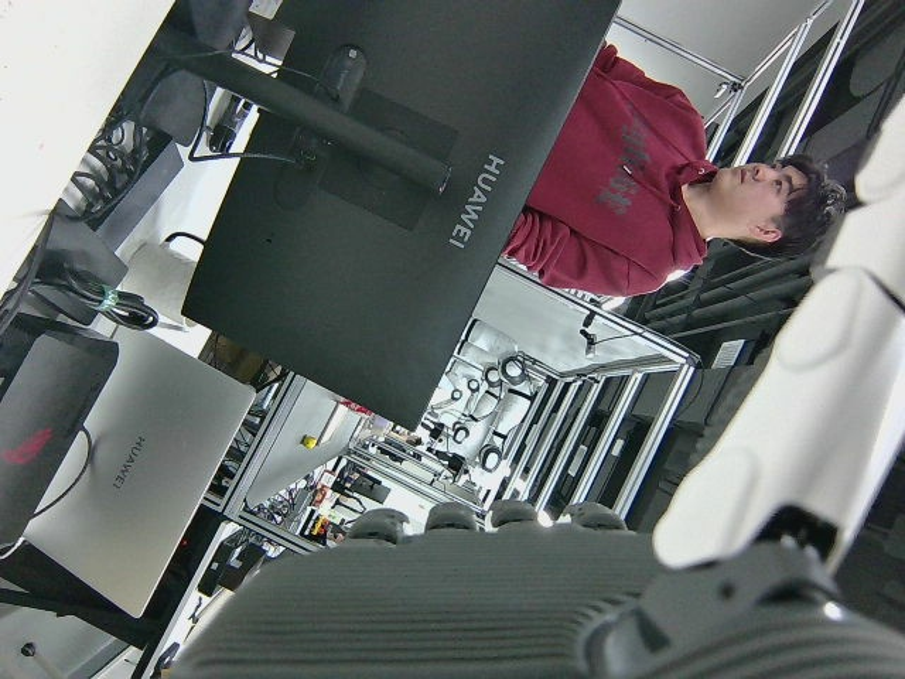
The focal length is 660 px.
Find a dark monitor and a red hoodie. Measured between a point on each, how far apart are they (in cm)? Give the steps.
Dark monitor: pixel (347, 272), depth ≈ 74.4 cm
Red hoodie: pixel (604, 227), depth ≈ 148.0 cm
Gap in the image plane ≈ 49.4 cm
Depth gap = 148.0 − 74.4 = 73.6 cm
Total distance = √(gap in the image plane² + depth gap²) = √(49.4² + 73.6²) = 88.6 cm
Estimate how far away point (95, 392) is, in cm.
78.6
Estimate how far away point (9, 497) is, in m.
0.715
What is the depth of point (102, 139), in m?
0.653
